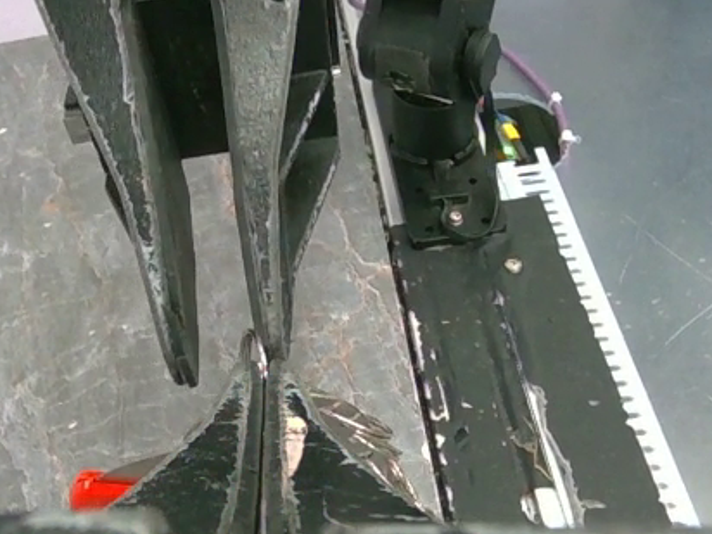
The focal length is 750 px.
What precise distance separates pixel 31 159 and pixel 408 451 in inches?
16.51

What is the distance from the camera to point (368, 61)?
501mm

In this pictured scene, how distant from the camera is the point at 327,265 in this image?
53.9cm

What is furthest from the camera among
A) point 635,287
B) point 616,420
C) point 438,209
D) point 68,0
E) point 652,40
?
point 652,40

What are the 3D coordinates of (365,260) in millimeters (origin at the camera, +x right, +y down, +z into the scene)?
(5, -5, 540)

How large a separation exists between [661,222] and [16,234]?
48.6 cm

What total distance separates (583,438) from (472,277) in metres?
0.132

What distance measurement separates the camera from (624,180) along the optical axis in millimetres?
569

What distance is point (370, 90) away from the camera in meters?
0.642

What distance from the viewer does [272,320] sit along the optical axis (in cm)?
15.2

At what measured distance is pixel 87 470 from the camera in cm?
44.5

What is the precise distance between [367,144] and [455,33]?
16.0 centimetres

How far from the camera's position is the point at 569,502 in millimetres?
421

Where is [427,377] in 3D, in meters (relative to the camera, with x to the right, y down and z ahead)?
(0.043, 0.070, 0.477)

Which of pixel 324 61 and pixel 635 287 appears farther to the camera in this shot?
pixel 635 287

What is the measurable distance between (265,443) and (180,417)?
386 mm

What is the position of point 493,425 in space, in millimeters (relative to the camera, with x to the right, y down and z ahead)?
(80, 95, 455)

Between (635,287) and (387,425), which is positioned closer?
(387,425)

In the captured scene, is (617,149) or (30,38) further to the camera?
(30,38)

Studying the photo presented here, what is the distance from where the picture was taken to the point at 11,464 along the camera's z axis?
0.454 m

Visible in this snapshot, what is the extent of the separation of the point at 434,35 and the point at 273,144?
13.80 inches

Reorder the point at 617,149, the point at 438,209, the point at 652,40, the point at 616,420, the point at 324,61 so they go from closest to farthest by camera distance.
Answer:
the point at 324,61, the point at 616,420, the point at 438,209, the point at 617,149, the point at 652,40

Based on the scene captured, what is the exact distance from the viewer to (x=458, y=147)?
56.5cm
